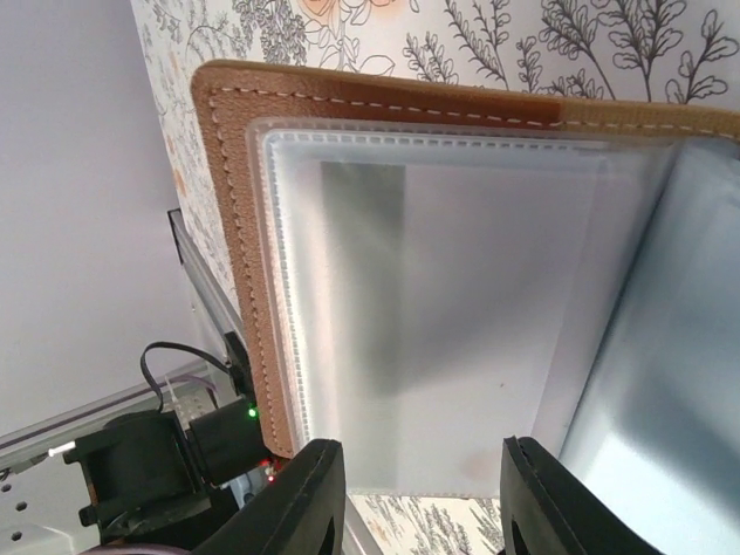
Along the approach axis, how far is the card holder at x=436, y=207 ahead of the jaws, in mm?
about 6mm
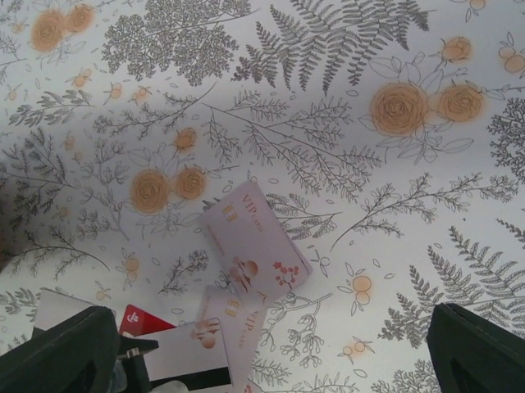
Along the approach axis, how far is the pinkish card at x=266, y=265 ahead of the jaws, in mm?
about 148mm
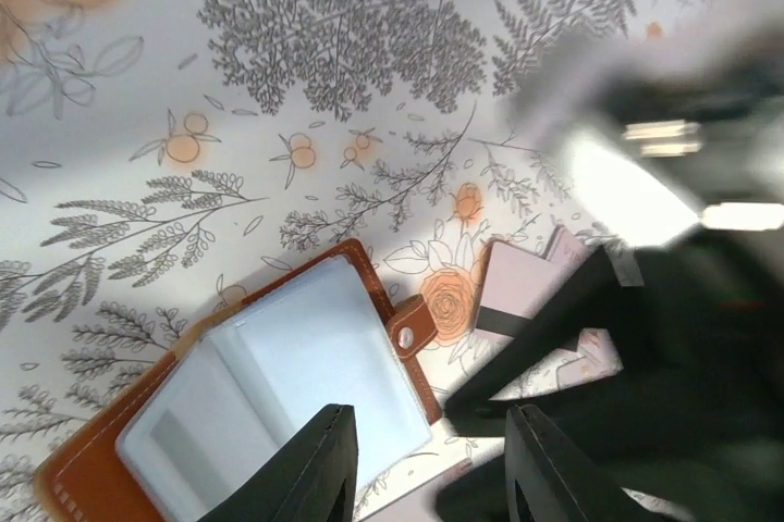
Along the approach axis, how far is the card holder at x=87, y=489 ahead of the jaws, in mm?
about 13mm
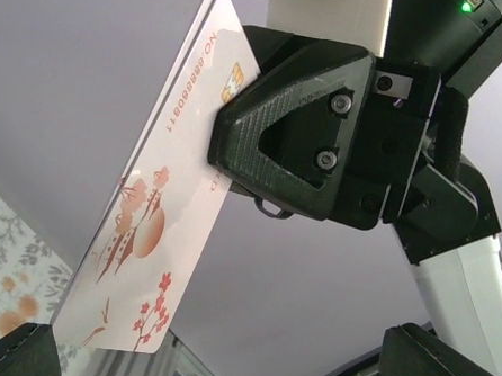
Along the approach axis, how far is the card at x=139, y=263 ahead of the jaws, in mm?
about 23mm
